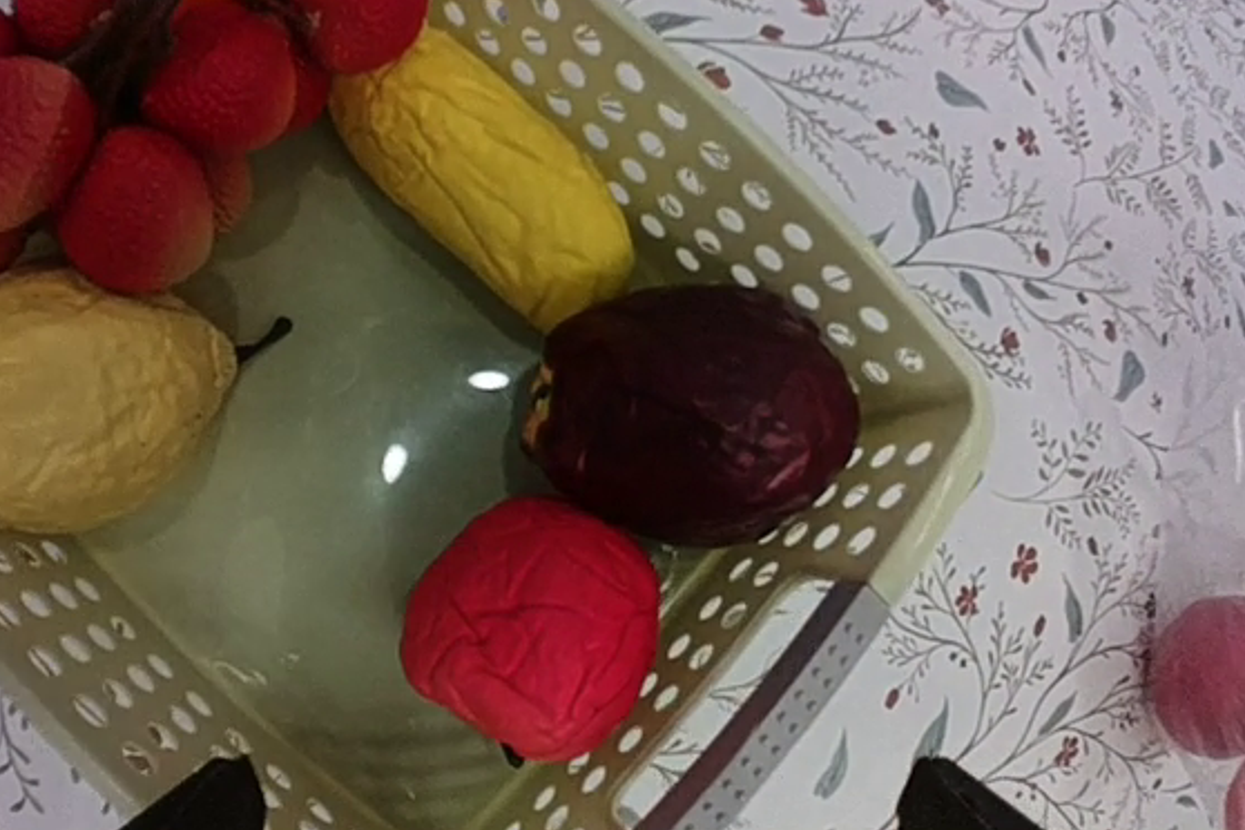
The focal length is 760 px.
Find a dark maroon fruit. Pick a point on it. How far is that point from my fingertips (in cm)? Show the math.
Where the fingertips would meet: pixel (579, 809), depth ~ 9.4 cm
Dark maroon fruit: pixel (697, 411), depth ~ 17.3 cm
Forward = object depth - fingertip depth = 17.3 - 9.4 = 7.9 cm
Right of the fingertips ~ 2.7 cm
Down from the fingertips ~ -5.5 cm
Total distance = sqrt(forward**2 + right**2 + down**2) = sqrt(7.9**2 + 2.7**2 + (-5.5)**2) = 10.0 cm
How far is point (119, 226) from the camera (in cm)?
14.1
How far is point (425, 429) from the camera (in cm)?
22.5
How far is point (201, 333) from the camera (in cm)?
18.1
